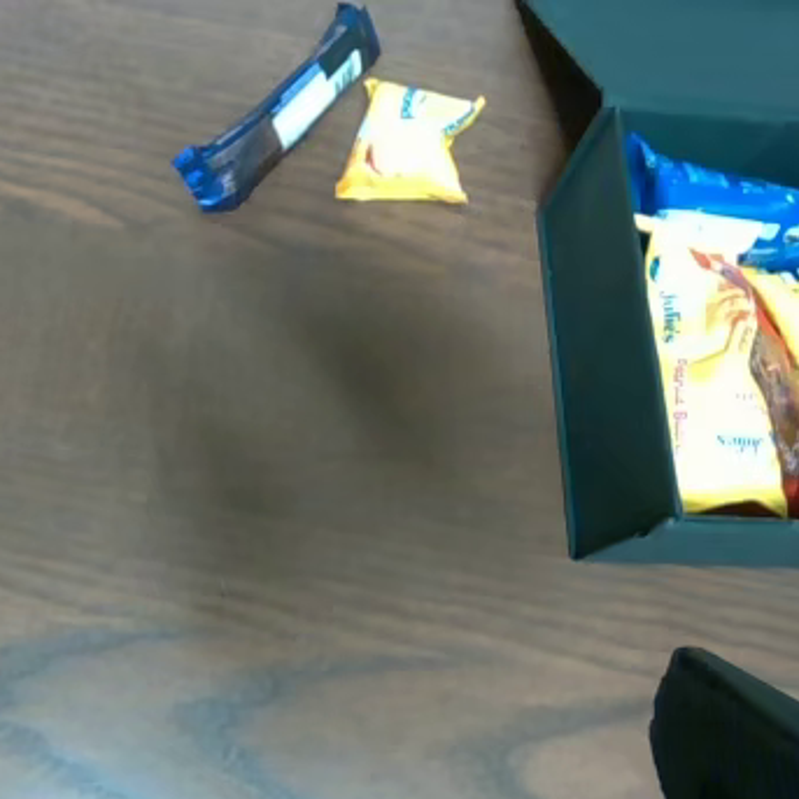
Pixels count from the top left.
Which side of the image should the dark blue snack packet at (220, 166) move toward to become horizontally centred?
right
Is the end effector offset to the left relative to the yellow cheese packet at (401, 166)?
yes
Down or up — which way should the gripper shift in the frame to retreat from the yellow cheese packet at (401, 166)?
down
